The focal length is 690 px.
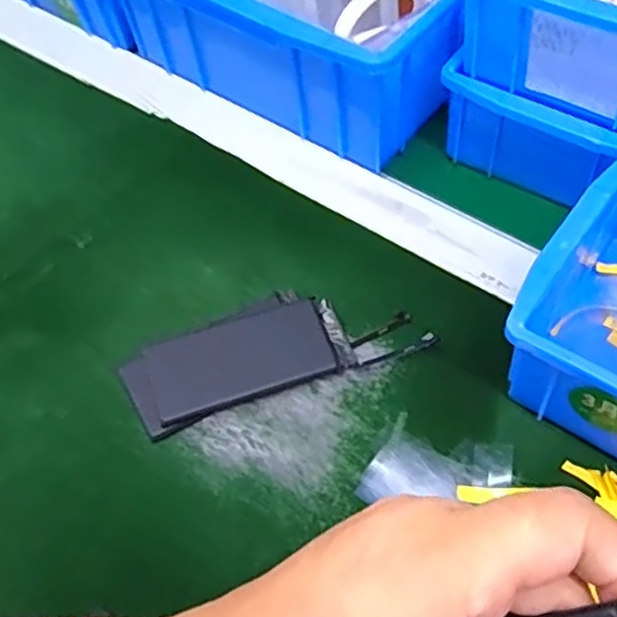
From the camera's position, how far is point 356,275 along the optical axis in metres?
0.366

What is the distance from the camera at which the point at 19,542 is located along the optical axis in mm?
300

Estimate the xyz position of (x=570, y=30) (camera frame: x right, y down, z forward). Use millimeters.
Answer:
(122, -129, 310)

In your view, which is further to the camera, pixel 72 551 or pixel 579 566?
pixel 72 551

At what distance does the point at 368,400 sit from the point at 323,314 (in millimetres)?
50

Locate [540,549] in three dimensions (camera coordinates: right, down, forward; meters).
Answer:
(0.053, 0.055, 0.148)

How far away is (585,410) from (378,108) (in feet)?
0.640

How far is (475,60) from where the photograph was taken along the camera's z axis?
1.162 feet

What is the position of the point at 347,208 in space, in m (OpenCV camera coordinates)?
(0.024, -0.056, 0.392)

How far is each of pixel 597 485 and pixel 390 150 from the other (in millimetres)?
223

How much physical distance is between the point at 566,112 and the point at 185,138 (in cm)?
22.6

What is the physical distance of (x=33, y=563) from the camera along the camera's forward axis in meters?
0.295

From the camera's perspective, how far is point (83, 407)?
33.0cm

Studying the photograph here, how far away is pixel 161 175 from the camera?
0.420 meters

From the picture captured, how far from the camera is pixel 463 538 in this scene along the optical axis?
0.487 ft

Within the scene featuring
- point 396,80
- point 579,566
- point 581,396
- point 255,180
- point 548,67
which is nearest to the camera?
point 579,566

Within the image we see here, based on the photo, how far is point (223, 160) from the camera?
425mm

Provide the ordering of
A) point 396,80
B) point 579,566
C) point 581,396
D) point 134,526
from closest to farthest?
point 579,566 < point 581,396 < point 134,526 < point 396,80

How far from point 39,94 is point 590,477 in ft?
1.337

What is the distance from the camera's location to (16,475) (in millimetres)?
316

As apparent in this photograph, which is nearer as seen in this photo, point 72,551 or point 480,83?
point 72,551

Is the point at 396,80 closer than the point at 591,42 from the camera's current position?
No

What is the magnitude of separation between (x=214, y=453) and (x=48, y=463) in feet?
0.230
